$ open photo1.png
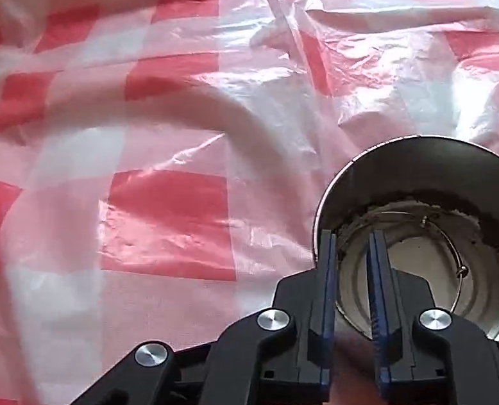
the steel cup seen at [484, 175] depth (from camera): 14.9 centimetres
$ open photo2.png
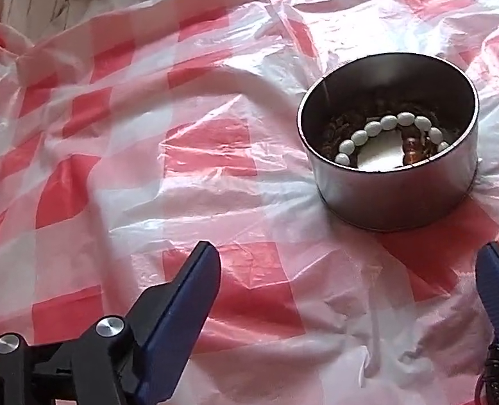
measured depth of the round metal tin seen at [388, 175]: 16.6 centimetres
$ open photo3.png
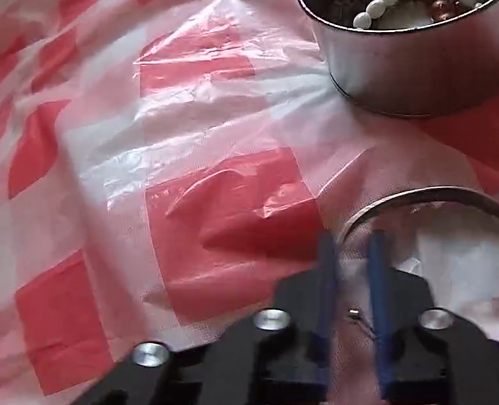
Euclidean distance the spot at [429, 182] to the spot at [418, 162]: 0.9 centimetres
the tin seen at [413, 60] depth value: 12.1 centimetres
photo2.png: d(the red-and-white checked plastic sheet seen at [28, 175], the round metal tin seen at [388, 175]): 30.1 centimetres
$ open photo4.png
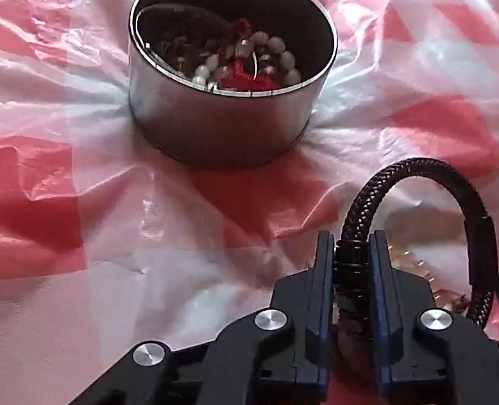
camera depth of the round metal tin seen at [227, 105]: 14.5 centimetres
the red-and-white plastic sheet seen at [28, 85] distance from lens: 15.1 centimetres
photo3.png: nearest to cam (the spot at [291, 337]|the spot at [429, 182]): the spot at [291, 337]
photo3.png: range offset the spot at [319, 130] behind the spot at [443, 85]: 2.5 centimetres
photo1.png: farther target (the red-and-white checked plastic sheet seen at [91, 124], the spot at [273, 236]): the red-and-white checked plastic sheet seen at [91, 124]
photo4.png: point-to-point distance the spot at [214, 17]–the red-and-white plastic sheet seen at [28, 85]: 10.4 centimetres
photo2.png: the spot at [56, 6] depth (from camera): 57.9 centimetres
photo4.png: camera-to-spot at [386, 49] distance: 22.0 centimetres
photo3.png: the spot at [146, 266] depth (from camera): 12.6 centimetres
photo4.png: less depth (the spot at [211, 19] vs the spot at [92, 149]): the spot at [92, 149]
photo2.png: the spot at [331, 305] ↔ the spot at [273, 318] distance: 2.6 centimetres
